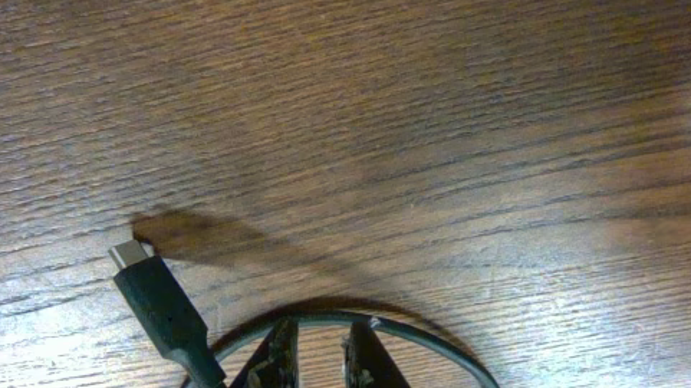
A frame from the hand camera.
Prompt: How far is point (x=446, y=20) from where the picture was taken?
Response: 10.4 cm

Prompt: Estimate the camera's range to point (x=22, y=114).
Response: 10.3 cm

Prompt: From where this photo was taken, how far away is point (x=56, y=42)?
Response: 9.8 cm

Prompt: I need to know which of point (x=134, y=121) and point (x=375, y=270) is farther from the camera.
Response: point (x=375, y=270)

Prompt: How distant is point (x=142, y=128) from point (x=375, y=270)?
Response: 6.9 cm

Prompt: What's the distance to point (x=204, y=48) from the camera position?
Response: 10.1 cm

Prompt: Estimate the distance that separates point (x=446, y=20) and point (x=204, y=48).
Response: 5.4 cm

Prompt: How far is point (x=142, y=128) from me, looking through this camera?
Response: 10.7 cm

